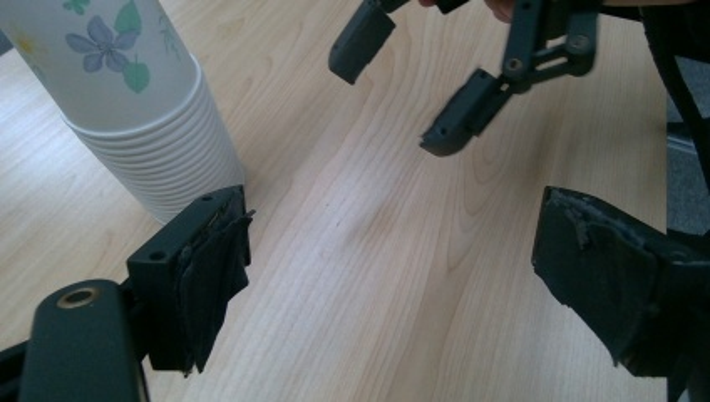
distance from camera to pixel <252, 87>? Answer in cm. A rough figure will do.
about 33 cm
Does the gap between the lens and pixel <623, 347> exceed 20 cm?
no
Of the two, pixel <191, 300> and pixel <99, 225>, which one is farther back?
pixel <99, 225>
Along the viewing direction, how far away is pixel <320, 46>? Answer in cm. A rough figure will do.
about 36 cm
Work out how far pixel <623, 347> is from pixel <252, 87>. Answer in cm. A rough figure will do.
about 33 cm
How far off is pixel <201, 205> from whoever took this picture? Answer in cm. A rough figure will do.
about 8 cm
